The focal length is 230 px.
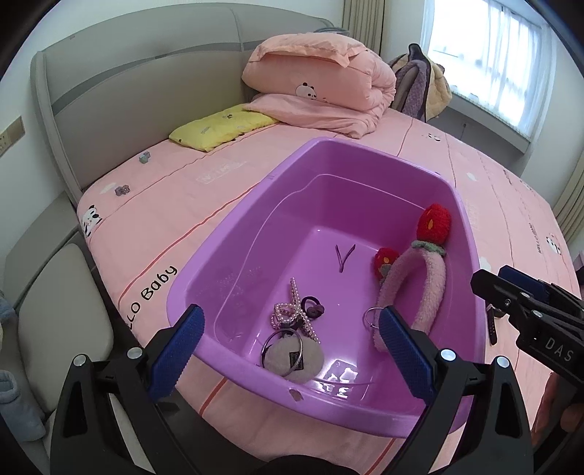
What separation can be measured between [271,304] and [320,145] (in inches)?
10.36

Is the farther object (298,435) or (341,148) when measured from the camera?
(341,148)

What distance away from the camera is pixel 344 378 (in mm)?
270

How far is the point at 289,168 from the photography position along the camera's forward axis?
0.27 m

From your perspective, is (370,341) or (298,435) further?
(370,341)

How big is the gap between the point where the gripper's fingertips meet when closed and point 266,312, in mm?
211

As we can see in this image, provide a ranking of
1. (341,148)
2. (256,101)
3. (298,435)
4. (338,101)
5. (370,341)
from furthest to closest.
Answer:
(256,101) > (338,101) > (341,148) > (370,341) > (298,435)

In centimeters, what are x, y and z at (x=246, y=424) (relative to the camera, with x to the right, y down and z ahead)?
(-6.1, 23.6, 21.9)

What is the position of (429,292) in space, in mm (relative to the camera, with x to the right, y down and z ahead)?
(156, 55, 216)

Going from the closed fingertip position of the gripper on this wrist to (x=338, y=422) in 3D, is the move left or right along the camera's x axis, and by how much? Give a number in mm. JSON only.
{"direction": "right", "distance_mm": 26}

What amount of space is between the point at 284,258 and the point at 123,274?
0.33 m

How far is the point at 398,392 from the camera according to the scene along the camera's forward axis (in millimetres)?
197

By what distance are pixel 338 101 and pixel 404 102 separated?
2.892 ft

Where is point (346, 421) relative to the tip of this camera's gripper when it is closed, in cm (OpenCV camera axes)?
(3.1, 6.6, -3.5)

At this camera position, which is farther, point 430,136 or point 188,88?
point 430,136

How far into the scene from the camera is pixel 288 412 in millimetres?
233

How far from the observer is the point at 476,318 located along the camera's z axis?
13.9 centimetres

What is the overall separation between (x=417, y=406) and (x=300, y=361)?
5.81 inches

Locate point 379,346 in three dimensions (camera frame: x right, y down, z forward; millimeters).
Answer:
(128, 151, 288)

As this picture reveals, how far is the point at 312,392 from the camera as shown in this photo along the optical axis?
10.8 cm

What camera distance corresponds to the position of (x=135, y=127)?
1.959 ft

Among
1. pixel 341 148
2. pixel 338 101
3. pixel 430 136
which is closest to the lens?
pixel 341 148

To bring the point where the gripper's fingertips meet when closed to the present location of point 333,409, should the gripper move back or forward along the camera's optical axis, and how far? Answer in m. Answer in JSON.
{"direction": "back", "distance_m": 0.030}

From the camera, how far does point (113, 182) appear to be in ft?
1.80

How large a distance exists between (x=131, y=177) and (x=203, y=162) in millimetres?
256

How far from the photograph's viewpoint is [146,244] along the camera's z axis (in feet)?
1.30

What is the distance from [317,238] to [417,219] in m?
0.20
